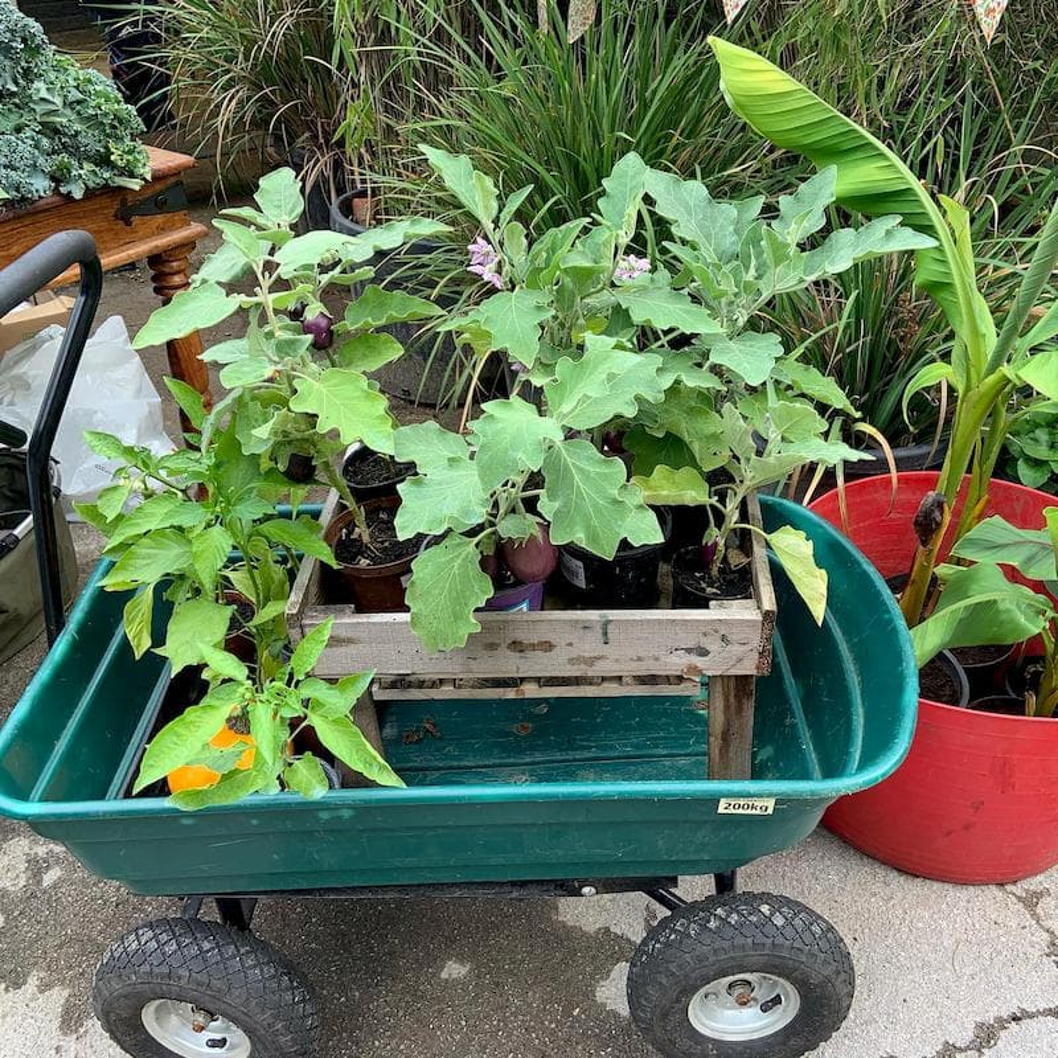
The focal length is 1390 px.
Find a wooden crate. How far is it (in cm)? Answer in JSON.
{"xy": [565, 651], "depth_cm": 160.7}
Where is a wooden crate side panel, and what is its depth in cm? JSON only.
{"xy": [548, 646], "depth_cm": 160.2}
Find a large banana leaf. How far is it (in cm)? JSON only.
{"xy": [857, 177], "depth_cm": 180.0}
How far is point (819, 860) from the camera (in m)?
2.026
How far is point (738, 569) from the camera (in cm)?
171.3
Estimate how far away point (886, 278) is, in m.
2.322
